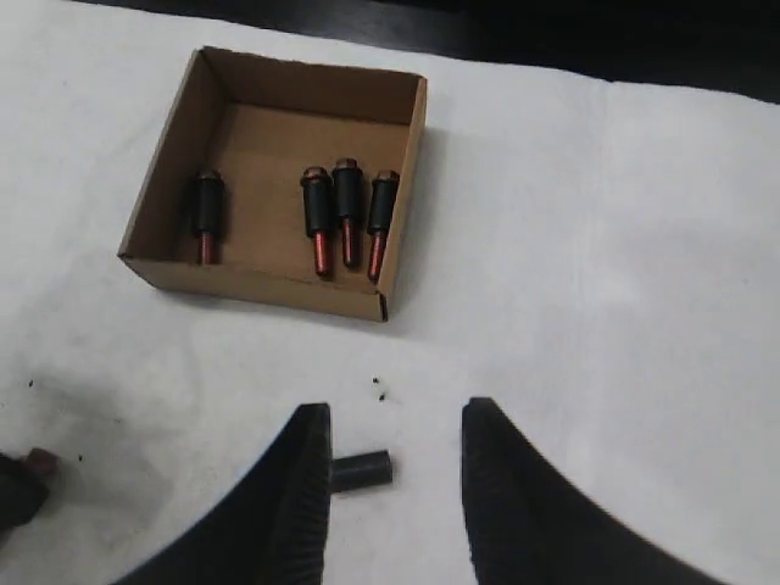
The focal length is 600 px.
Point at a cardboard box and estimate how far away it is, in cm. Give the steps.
Location: (262, 282)
Edges: (152, 162), (410, 199)
Size in the image = sqrt((410 - 152)^2 + (199 - 162)^2) = 261 px
True size ≈ 15.2 cm
Distance from the camera = focal length * true size / size in the image = 600 * 15.2 / 261 = 34.9 cm
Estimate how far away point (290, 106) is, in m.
0.419
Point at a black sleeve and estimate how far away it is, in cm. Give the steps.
Location: (362, 472)
Edges: (358, 455), (364, 487)
Size in the image = sqrt((364 - 358)^2 + (487 - 455)^2) = 33 px
True size ≈ 1.6 cm
Distance from the camera = focal length * true size / size in the image = 600 * 1.6 / 33 = 29.1 cm
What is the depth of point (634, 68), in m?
0.433
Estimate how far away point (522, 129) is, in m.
0.410
